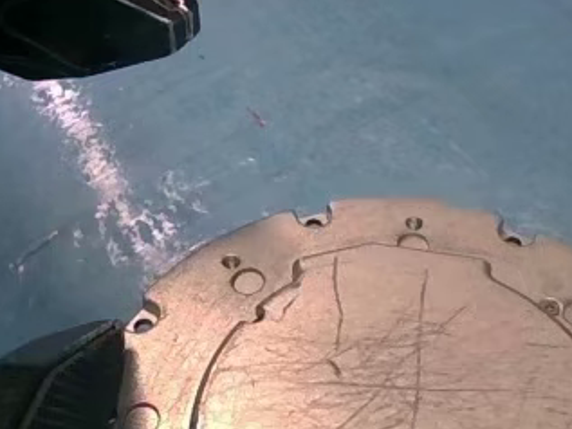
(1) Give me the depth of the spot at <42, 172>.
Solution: ~0.234 m
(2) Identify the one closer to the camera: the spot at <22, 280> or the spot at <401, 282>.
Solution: the spot at <401, 282>
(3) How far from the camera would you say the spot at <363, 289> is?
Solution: ~0.100 m
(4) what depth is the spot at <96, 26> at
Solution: ~0.101 m
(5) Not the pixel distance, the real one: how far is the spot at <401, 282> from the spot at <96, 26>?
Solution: ~0.056 m
